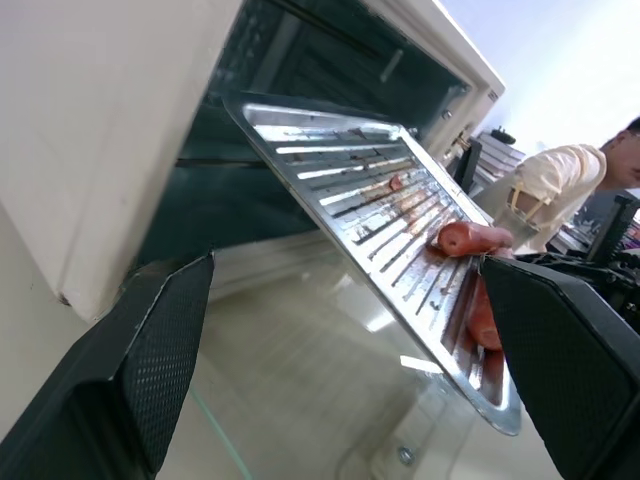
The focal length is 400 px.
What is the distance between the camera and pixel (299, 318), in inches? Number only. 10.6
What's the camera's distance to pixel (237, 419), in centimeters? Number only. 19.2
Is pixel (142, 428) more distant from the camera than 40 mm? Yep.
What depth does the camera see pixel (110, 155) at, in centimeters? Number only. 13.9
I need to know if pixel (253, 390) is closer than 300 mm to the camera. Yep.
